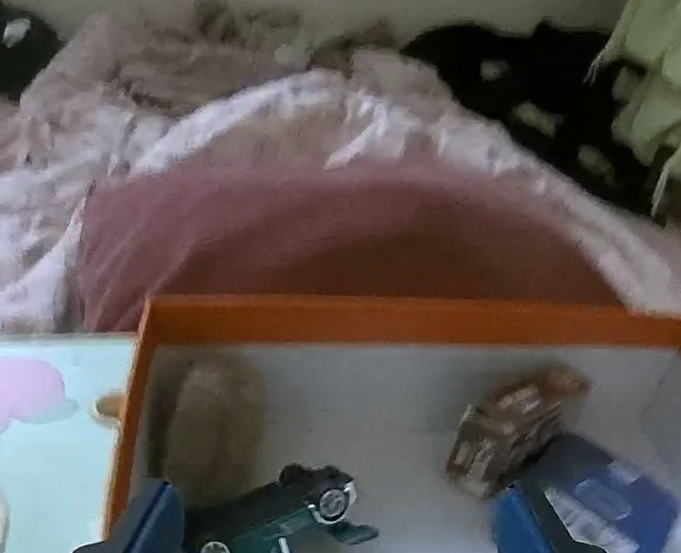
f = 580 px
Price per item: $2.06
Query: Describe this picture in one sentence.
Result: An open box with an orange rim holds a dark green toy car, a small brown box, a blue item and a tan oblong object, with rumpled pink and white fabric behind it.
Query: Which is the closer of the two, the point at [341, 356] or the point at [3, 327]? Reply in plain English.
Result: Looks like the point at [341, 356].
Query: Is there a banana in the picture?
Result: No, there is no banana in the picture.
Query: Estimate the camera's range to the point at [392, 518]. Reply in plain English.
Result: 199 mm, roughly.
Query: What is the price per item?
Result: The price per item is $2.06.
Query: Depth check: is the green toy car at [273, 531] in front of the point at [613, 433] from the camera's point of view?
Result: Yes.
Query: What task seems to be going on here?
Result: Handling a toy car in a box
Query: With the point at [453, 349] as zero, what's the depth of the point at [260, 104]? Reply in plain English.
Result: 325 mm more distance.
